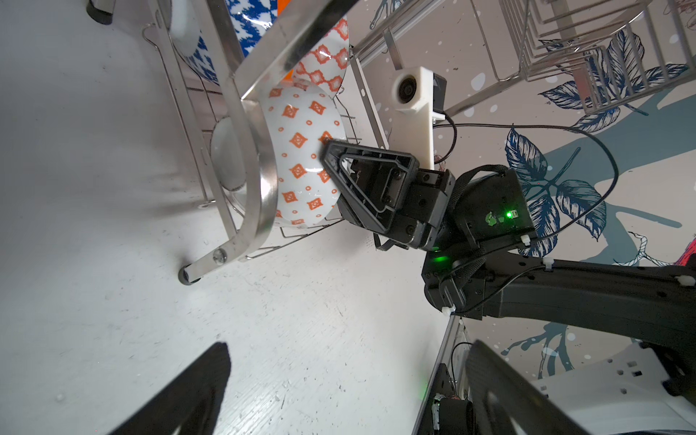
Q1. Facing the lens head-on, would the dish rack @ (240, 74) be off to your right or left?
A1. right

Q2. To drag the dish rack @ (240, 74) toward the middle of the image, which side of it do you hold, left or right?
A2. right

